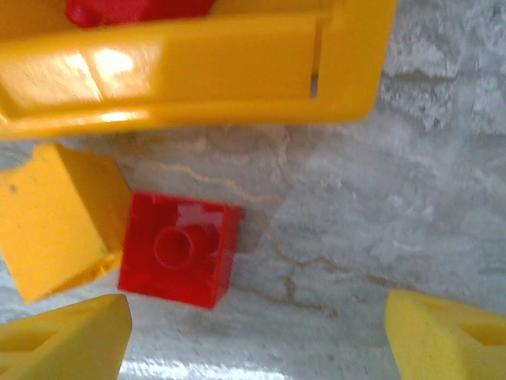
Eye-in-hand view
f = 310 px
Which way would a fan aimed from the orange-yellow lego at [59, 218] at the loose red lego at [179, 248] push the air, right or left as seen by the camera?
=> Right.
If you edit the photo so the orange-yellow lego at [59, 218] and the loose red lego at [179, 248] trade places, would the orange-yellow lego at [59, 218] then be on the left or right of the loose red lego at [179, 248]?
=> Right.
